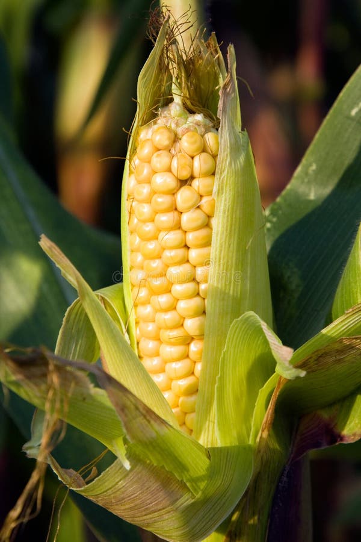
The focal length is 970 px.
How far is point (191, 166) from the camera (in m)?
0.48
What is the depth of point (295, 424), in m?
0.49
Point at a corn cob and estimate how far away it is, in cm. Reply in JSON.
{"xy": [172, 249], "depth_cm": 47.8}
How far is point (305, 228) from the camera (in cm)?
59.1
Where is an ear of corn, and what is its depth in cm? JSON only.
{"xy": [188, 226], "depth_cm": 47.5}
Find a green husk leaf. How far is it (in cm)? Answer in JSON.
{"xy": [230, 251], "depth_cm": 47.1}
